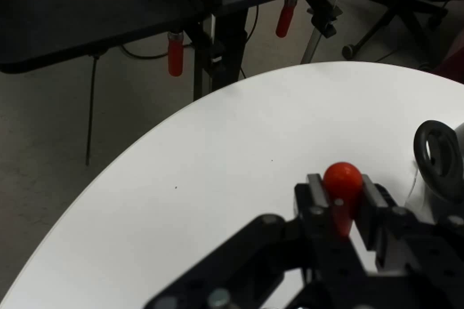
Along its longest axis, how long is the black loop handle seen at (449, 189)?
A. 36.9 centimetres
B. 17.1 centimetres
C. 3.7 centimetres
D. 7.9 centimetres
D.
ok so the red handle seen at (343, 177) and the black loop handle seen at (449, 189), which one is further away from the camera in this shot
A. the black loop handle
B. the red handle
A.
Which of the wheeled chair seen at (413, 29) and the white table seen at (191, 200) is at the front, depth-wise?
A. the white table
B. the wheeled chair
A.
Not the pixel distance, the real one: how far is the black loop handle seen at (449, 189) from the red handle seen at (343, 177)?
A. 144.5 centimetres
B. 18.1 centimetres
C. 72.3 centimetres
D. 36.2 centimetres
B.
